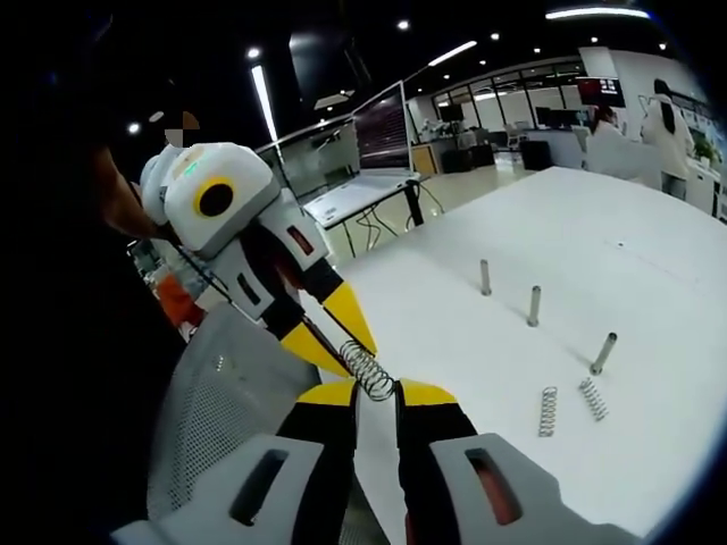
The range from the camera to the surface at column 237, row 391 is 0.217 m.
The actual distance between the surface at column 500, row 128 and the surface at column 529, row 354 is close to 6.029 m.
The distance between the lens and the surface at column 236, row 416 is 0.195 m.
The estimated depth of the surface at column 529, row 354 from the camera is 0.227 m.
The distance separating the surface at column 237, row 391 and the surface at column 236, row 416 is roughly 0.031 m.
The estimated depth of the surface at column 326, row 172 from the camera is 5.592 m.
